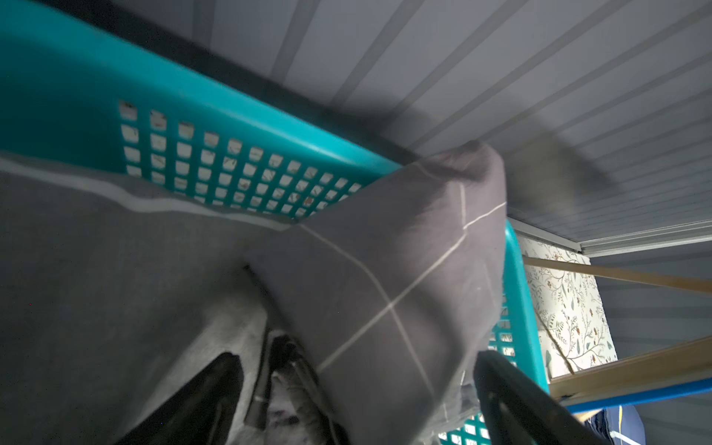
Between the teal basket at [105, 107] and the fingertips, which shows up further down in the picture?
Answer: the fingertips
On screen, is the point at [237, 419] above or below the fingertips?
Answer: below
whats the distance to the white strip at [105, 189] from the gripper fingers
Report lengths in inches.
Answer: 4.3 in
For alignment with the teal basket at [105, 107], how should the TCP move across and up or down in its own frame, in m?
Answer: 0.100 m left / 0.081 m up
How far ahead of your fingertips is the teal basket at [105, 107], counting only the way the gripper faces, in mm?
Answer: 46 mm
